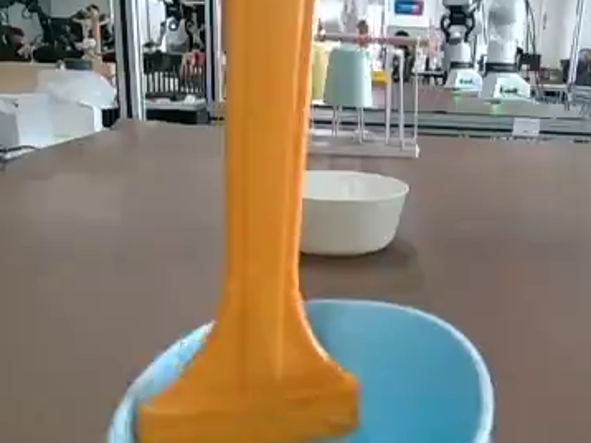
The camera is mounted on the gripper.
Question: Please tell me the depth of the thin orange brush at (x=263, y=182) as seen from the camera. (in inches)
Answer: Its depth is about 4.0 inches.

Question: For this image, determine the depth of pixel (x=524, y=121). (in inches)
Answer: Close to 73.1 inches.

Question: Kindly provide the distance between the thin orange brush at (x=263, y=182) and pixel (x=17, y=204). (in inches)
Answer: 23.5 inches or so.

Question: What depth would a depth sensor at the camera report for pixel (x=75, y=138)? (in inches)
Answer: 44.5 inches or so.

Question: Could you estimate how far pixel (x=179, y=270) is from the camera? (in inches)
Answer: It's roughly 17.7 inches from the lens.

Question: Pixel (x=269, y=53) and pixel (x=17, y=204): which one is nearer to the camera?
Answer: Should be pixel (x=269, y=53).

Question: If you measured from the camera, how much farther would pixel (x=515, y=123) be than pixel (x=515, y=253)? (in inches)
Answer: That's about 53.1 inches.

